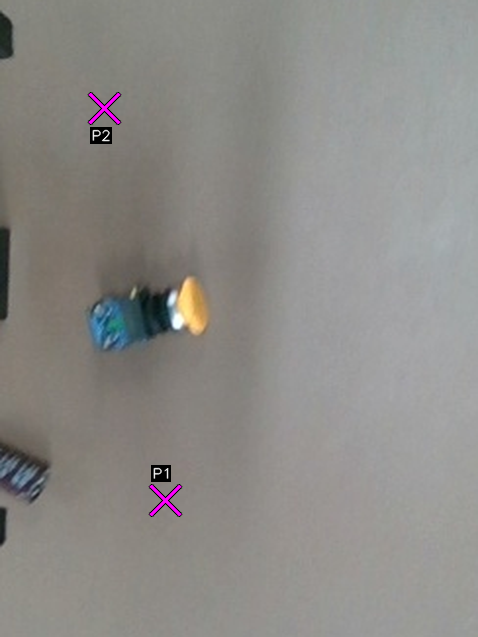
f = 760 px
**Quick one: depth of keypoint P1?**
approx. 57.5 cm

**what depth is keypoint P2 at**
approx. 55.6 cm

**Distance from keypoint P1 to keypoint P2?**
approx. 29.4 cm

